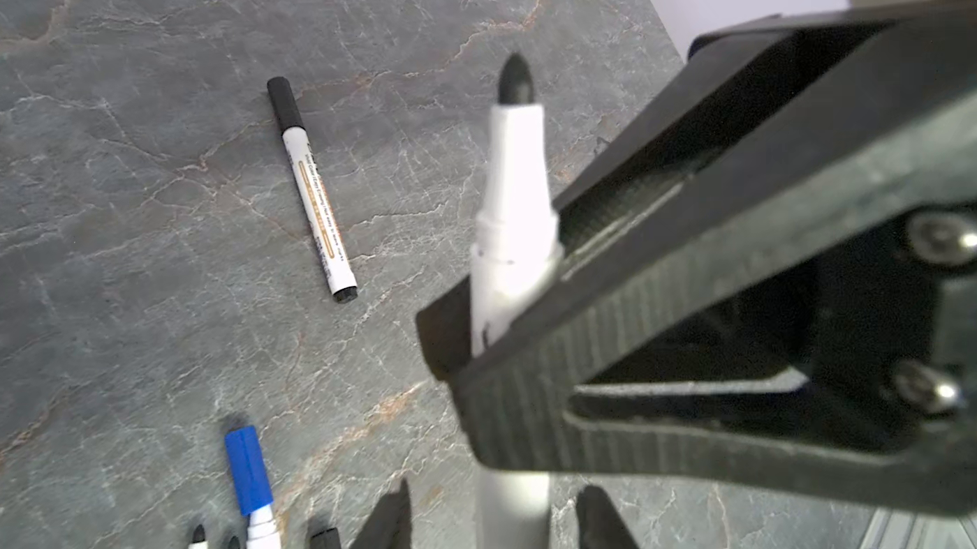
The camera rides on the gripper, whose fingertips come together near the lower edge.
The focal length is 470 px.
Operator: Which gripper-frame move puts the fingers right at the uncapped pen at pixel (512, 166)?
Robot: right by 0.5 cm / up by 6.9 cm / back by 0.1 cm
